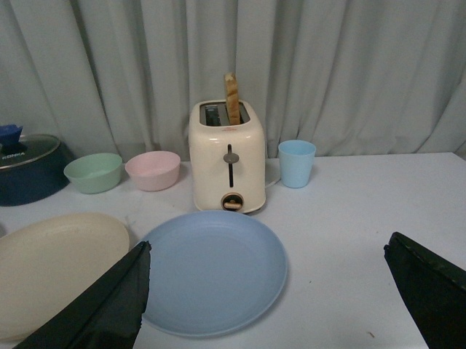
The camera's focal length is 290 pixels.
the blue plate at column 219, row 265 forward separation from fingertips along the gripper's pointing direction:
23.4 cm.
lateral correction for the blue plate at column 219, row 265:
Left: 2.9 cm.
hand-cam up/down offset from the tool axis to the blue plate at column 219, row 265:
Down: 26.0 cm.
